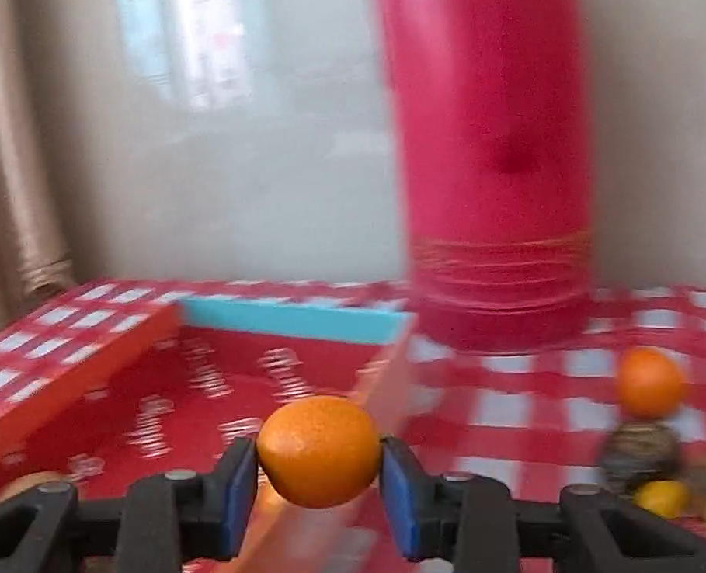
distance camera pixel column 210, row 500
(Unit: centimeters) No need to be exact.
9 centimeters
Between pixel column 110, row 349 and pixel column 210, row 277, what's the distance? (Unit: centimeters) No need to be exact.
31 centimeters
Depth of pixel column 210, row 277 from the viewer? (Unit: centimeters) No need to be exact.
63 centimeters
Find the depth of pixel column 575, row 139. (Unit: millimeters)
348 millimeters
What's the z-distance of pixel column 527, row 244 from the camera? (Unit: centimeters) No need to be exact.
36 centimeters
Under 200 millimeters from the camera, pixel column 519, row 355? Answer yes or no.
no
